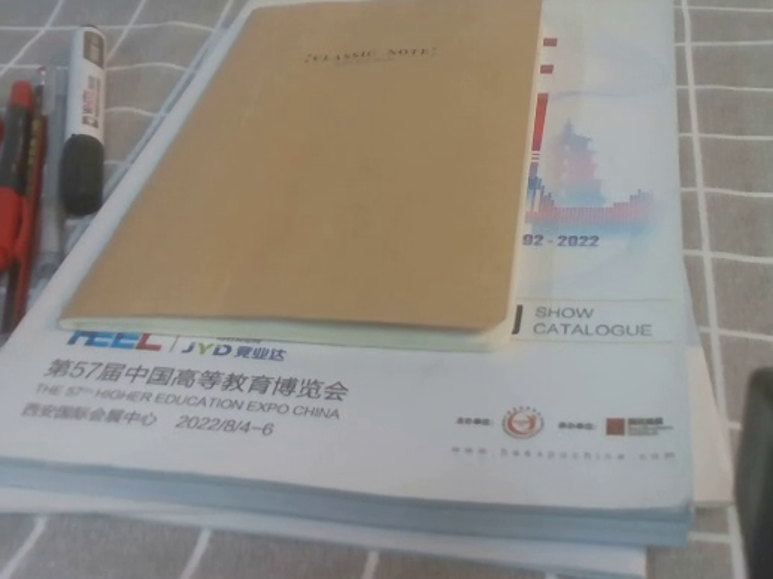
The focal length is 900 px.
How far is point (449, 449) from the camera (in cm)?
25.1
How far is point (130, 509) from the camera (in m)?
0.258
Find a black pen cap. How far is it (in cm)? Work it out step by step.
Position in the image: (84, 158)
Opposite edges: (60, 175), (103, 175)
Span in the image = 103 - 60 = 43 px
Physical span ~ 1.7 cm
Depth = focal length * physical span / span in the image = 900 * 1.7 / 43 = 35.6 cm
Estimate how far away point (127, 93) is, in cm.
42.9
